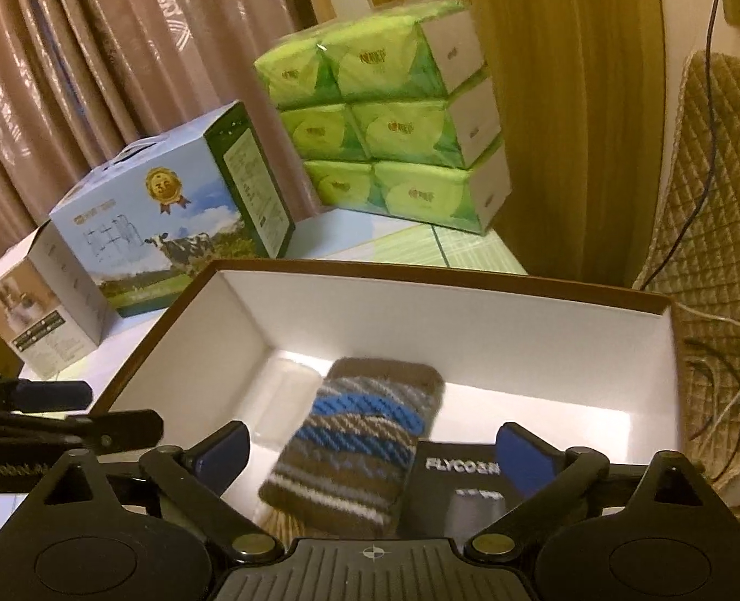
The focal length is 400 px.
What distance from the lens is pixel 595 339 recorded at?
0.214 m

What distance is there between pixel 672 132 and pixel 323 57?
2.024ft

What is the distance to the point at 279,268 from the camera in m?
0.299

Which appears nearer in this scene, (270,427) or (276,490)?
(276,490)

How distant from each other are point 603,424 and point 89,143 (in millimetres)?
1482

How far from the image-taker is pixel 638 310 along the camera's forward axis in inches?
7.34

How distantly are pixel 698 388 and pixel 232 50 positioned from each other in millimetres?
1455

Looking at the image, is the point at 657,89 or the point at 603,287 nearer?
the point at 603,287

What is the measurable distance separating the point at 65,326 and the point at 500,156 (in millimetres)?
606

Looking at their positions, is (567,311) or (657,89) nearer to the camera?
(567,311)

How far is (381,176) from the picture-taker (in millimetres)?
468

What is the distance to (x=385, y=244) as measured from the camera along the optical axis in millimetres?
479

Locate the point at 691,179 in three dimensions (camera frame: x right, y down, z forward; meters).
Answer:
(0.507, -0.203, 0.480)

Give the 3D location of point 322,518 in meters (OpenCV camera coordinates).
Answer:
(-0.030, 0.135, 0.227)

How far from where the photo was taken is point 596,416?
25.3cm

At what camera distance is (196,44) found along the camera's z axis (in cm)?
96.8

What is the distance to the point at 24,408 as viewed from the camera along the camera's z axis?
161 millimetres
